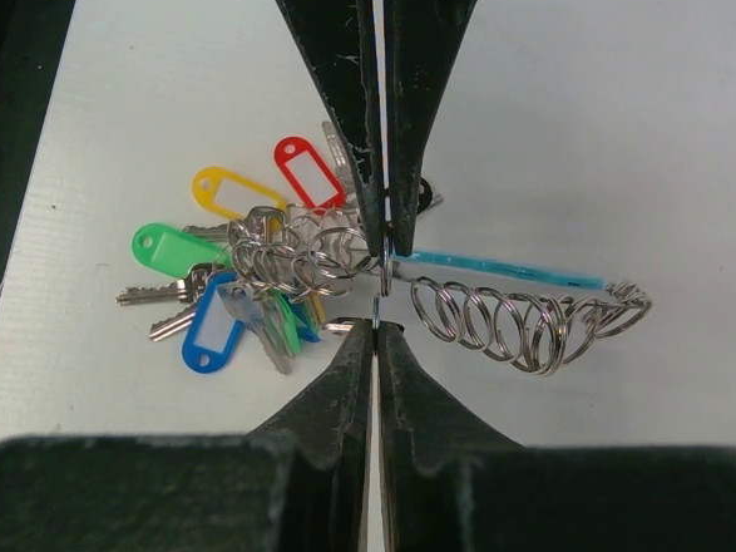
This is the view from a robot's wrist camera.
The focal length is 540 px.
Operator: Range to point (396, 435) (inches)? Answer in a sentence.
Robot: Seen from the camera, point (396, 435) lies at a depth of 3.0 inches.
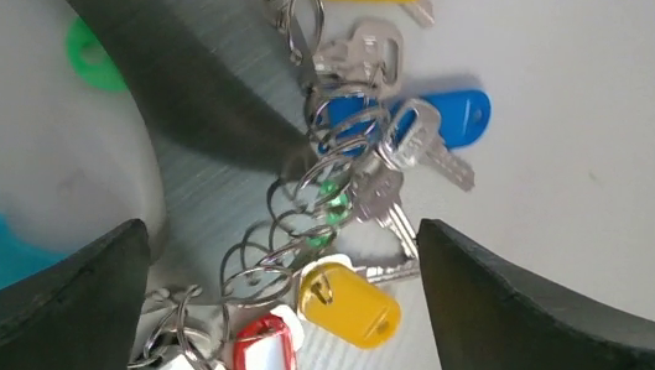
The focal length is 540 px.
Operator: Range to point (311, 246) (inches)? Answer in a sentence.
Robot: Seen from the camera, point (311, 246) lies at a depth of 7.0 inches.
